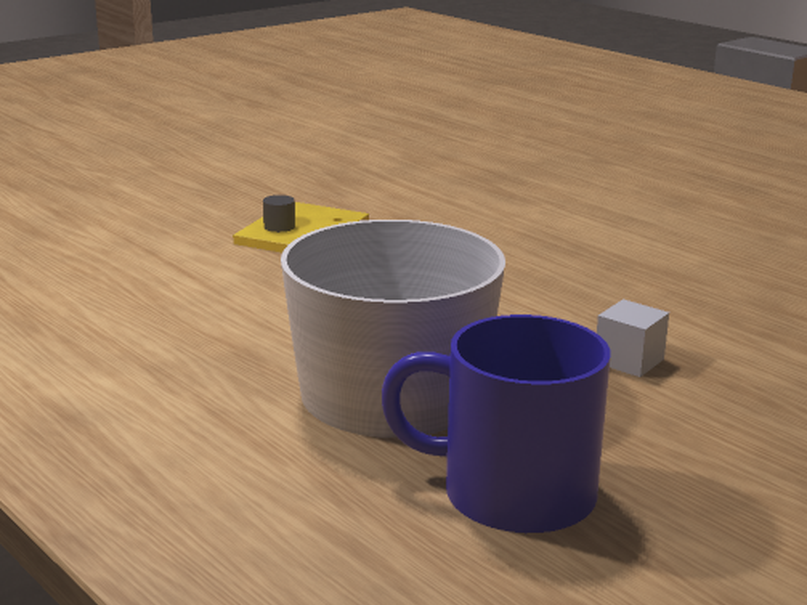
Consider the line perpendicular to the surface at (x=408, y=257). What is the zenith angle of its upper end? Roughly 84 deg
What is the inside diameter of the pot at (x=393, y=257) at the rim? Roughly 12.4cm
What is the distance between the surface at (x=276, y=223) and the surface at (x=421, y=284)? Roughly 23.2cm
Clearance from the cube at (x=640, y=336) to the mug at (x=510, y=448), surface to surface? Roughly 11.8cm
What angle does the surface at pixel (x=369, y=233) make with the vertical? Roughly 5 deg
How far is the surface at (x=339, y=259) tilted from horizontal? Roughly 84 deg
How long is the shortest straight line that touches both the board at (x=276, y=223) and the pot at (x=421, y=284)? Roughly 16.9cm
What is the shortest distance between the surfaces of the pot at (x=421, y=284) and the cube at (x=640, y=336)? Roughly 7.8cm
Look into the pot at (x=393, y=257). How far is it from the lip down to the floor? Roughly 8.3cm
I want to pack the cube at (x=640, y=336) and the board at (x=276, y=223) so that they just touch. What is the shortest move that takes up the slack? Roughly 25.7cm
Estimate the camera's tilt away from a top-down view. Roughly 66 deg
